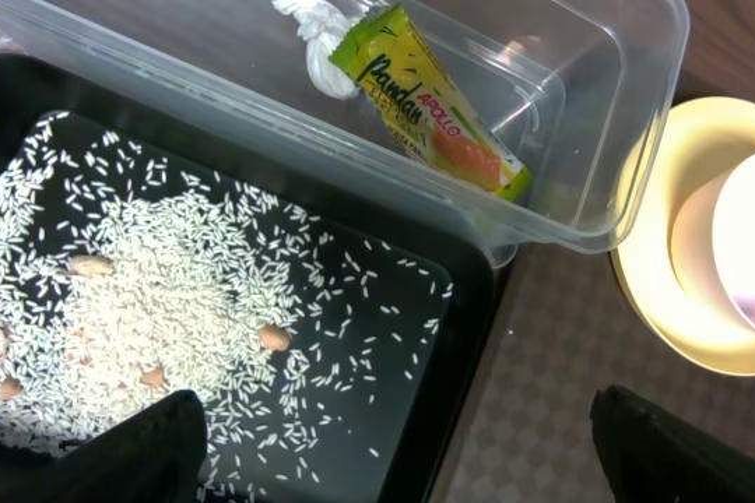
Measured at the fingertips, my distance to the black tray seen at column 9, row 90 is 25cm.
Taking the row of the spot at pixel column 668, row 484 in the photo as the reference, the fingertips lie above it.
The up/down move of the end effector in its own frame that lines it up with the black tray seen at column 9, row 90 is 5cm up.
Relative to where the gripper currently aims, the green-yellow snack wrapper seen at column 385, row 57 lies 0cm to the left and 6cm up.
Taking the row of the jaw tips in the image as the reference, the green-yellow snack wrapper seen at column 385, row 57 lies above it.
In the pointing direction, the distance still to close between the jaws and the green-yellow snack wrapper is 18cm.
